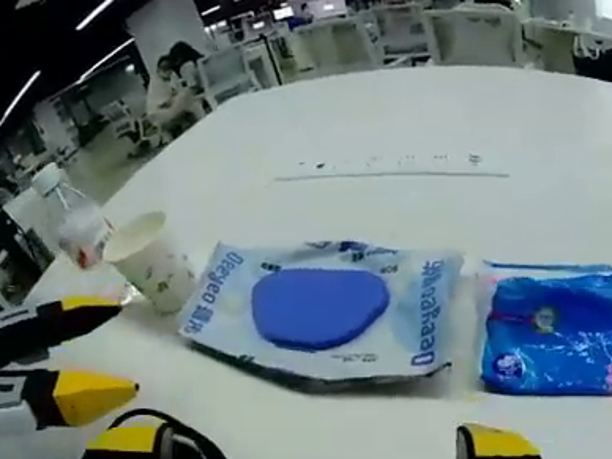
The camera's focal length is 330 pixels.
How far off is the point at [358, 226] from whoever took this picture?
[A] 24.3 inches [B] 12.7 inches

B

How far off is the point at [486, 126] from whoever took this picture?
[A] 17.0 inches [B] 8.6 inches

A

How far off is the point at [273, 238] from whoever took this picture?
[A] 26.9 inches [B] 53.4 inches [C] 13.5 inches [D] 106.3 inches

C

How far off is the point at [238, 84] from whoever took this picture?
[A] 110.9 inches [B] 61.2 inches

A

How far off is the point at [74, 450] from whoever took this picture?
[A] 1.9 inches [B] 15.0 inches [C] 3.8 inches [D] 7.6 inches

D

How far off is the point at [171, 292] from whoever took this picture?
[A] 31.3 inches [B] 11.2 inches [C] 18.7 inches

B

